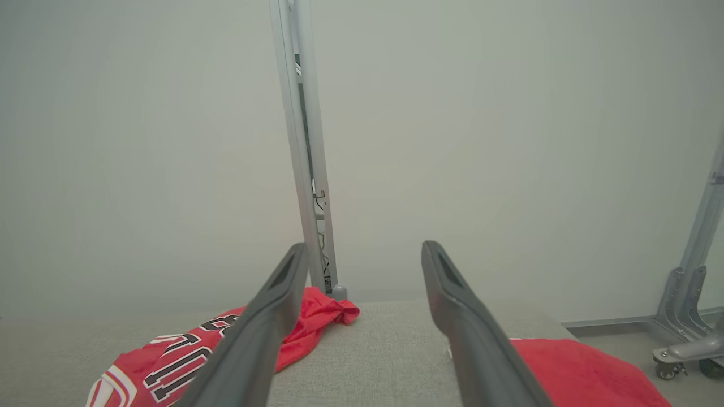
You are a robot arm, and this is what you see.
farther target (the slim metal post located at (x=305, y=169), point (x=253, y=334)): the slim metal post located at (x=305, y=169)
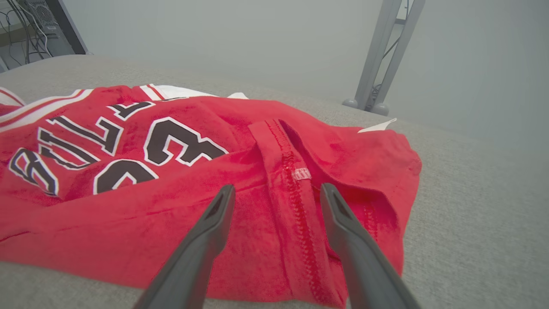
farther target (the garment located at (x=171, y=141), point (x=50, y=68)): point (x=50, y=68)
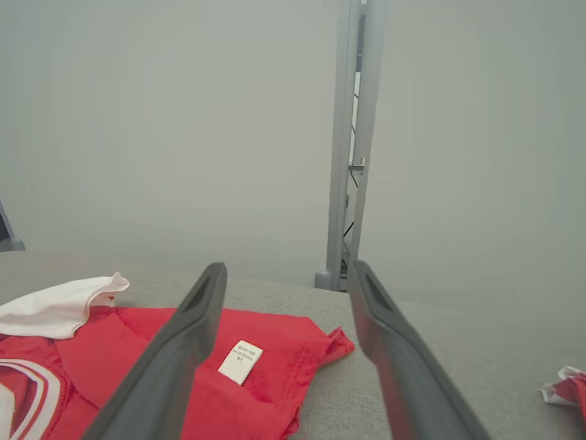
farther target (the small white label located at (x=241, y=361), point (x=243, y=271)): point (x=243, y=271)
